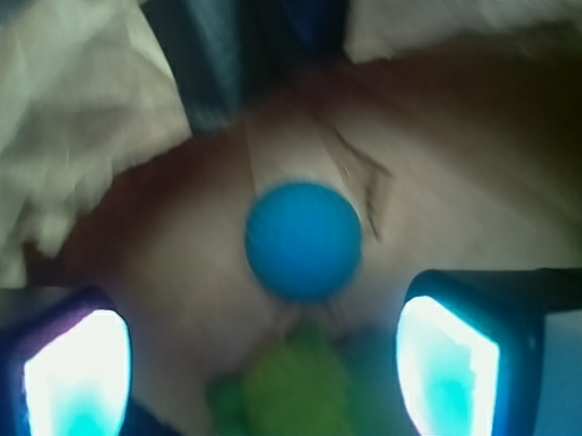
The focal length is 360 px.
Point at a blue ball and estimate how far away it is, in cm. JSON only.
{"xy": [305, 240], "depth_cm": 11.4}
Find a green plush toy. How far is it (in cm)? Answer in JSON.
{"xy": [289, 383], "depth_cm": 11.3}
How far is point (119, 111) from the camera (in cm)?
6.5
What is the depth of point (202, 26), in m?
0.058
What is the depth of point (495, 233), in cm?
13.6
